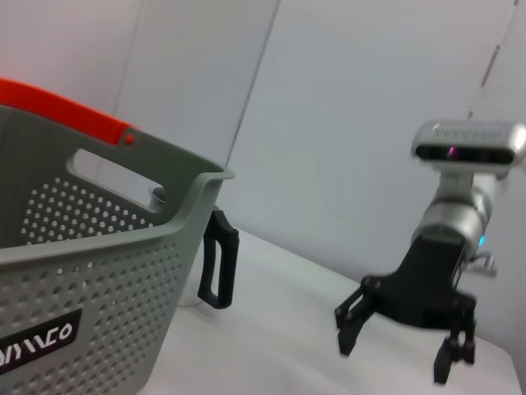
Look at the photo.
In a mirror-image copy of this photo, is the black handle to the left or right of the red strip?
left

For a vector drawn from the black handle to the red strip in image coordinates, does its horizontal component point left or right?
left

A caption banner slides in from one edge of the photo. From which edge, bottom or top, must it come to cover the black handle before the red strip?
bottom

